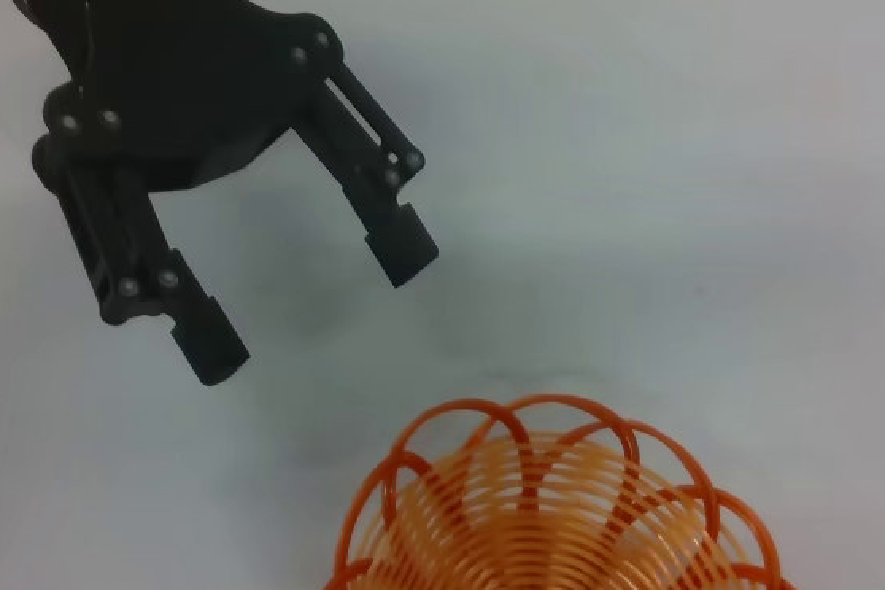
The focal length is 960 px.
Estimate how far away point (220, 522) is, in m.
0.293
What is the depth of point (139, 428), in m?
0.311
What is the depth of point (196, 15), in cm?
21.6
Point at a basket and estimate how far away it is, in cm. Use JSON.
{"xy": [533, 568], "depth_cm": 27.1}
